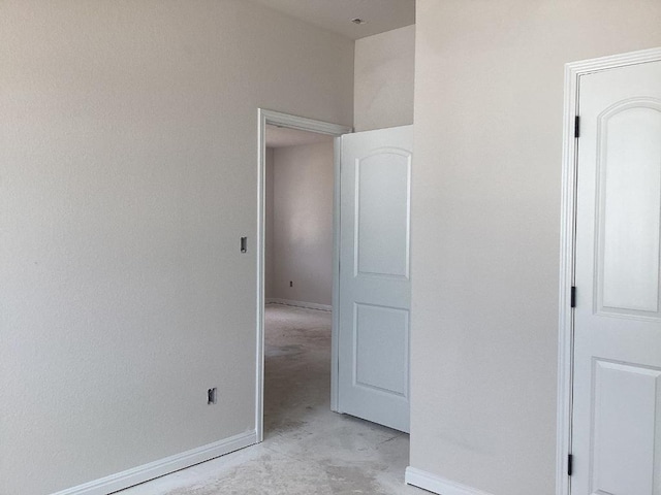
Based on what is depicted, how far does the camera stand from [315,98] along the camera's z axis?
4059 mm

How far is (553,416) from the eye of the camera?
2.63m

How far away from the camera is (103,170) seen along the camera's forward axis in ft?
9.72

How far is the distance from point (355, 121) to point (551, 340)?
2.36 metres

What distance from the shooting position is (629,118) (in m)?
2.41

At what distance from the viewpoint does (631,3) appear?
7.82 ft

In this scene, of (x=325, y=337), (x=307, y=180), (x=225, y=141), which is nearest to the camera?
(x=225, y=141)

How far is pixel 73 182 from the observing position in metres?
2.85

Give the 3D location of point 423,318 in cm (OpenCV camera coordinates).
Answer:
(50, 37, 310)

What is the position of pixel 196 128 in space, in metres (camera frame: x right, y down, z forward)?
(-0.77, -0.69, 3.36)

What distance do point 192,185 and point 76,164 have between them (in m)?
0.67

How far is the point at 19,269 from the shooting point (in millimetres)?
2674

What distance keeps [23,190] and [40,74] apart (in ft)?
1.80

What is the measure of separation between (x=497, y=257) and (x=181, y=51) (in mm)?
2057

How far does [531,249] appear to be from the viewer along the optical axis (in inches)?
106

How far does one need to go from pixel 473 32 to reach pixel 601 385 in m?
1.76

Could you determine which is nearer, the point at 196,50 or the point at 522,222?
the point at 522,222

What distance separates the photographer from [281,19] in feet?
12.5

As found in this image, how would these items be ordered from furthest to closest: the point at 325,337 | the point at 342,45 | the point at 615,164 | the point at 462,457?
the point at 325,337 > the point at 342,45 > the point at 462,457 > the point at 615,164

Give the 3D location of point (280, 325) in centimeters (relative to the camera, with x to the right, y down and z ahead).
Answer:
(-70, 109, 820)

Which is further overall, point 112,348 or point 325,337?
point 325,337

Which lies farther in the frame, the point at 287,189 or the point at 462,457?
the point at 287,189

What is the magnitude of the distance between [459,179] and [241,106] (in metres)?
1.45
